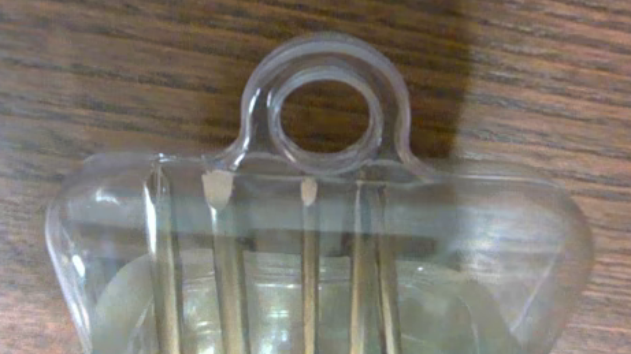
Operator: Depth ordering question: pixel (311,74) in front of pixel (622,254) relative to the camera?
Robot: Yes.
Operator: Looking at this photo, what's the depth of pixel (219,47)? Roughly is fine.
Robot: About 7 centimetres from the camera.
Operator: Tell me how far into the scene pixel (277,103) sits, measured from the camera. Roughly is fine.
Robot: About 8 centimetres from the camera.
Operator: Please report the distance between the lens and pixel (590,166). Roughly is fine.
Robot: It's roughly 9 centimetres from the lens.
